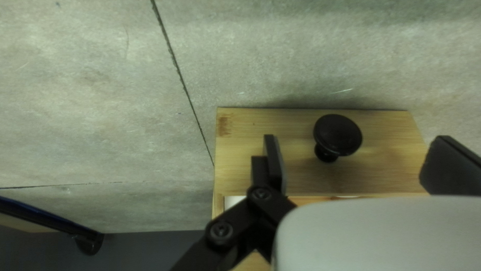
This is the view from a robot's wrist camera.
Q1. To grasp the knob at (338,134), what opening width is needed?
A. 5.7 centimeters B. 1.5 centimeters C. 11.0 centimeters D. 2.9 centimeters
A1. D

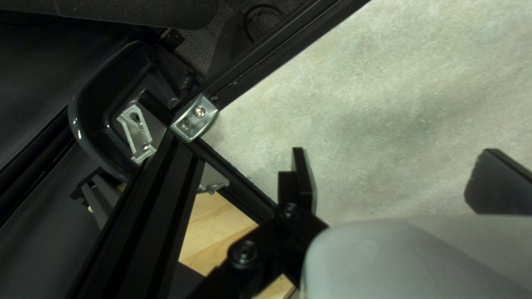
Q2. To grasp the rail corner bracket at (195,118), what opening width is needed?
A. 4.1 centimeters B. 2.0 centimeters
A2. B

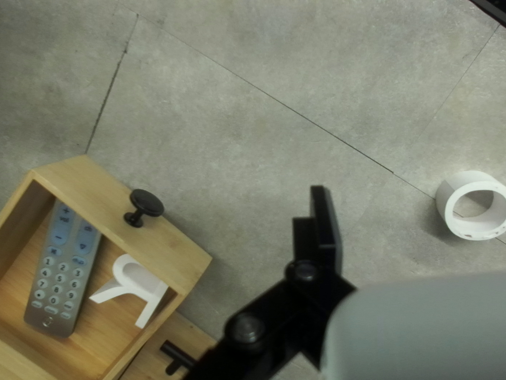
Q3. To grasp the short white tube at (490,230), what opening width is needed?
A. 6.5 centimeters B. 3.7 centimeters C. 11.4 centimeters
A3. A

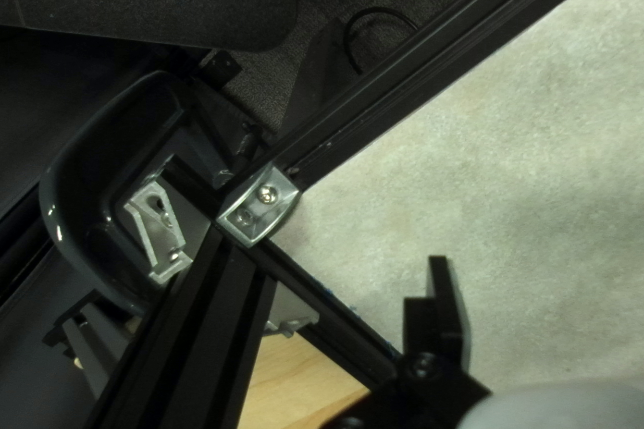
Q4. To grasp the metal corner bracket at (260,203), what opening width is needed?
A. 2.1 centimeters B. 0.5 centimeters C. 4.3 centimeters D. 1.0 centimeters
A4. A

